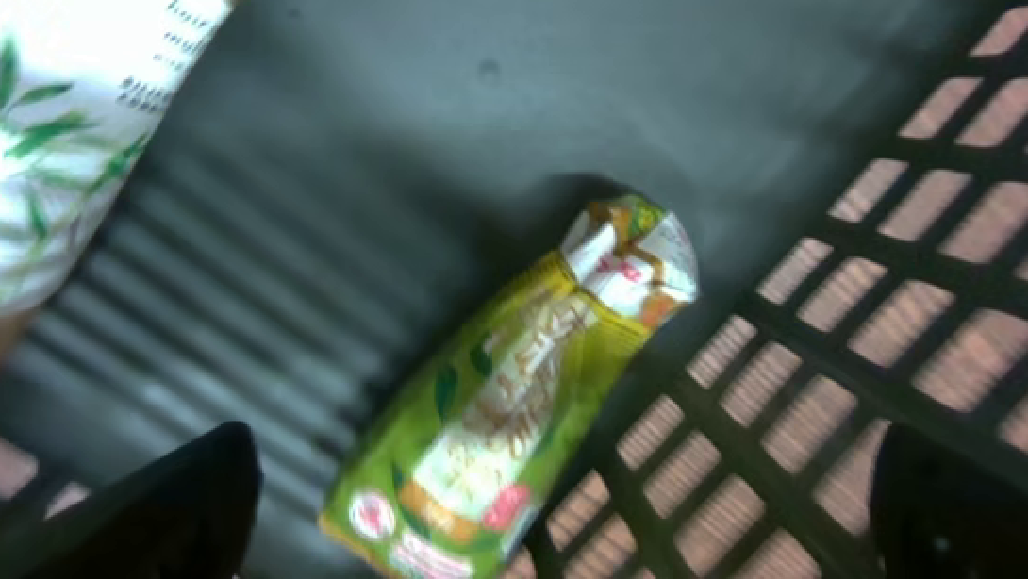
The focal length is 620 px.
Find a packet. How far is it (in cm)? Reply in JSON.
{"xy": [480, 430], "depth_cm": 17.3}
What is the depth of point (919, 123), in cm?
20.6
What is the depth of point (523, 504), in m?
0.185
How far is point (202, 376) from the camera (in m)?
0.202
